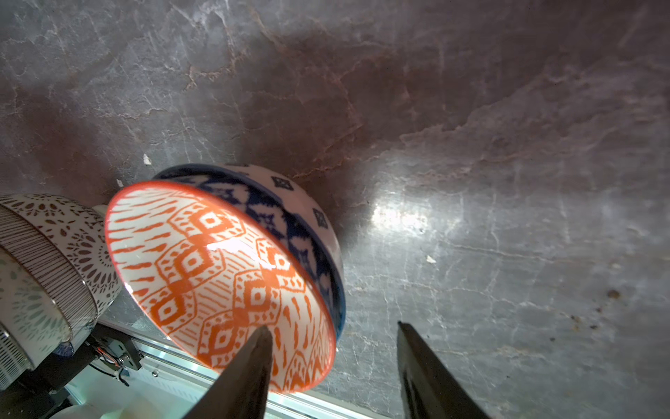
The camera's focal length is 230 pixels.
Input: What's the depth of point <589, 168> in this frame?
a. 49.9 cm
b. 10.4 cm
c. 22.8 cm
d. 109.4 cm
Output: b
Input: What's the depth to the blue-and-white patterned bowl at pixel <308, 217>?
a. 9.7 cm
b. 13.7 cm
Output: a
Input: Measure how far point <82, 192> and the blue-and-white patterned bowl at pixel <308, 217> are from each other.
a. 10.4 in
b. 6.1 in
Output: a
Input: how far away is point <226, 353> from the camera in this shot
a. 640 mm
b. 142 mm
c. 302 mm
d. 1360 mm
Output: b
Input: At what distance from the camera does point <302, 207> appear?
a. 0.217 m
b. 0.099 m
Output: b
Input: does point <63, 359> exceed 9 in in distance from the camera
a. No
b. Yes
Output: b
